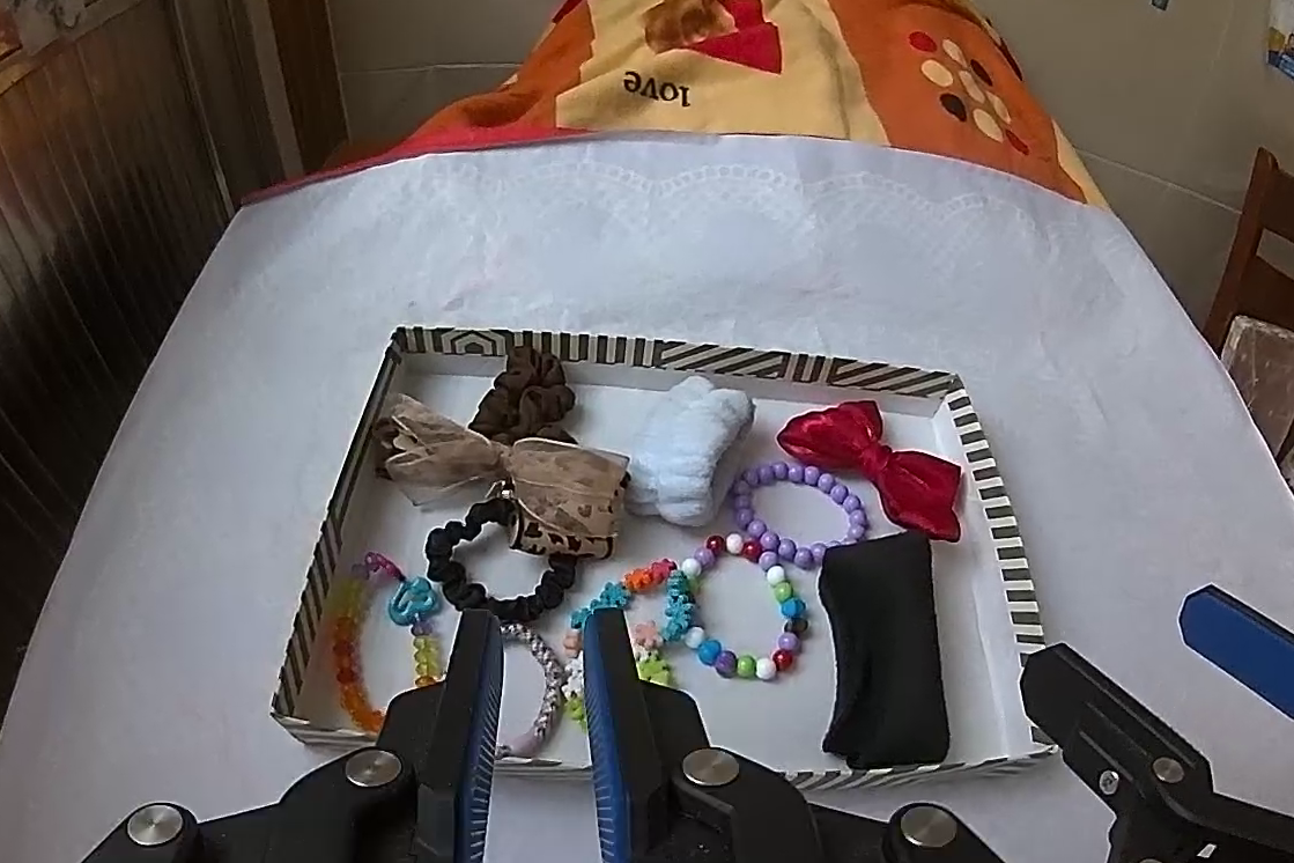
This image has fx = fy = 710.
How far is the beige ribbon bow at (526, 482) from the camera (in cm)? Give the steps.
Actual size ≈ 11.5 cm
Edge pixels: (389, 444), (617, 507)
Size in the image = √((617 - 389)² + (507 - 444)²) = 237 px
Distance from the camera = focal length · actual size / size in the image = 710 · 11.5 / 237 = 34.5 cm
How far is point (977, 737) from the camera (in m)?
0.265
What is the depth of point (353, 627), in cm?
30.5
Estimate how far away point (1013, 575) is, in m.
0.287
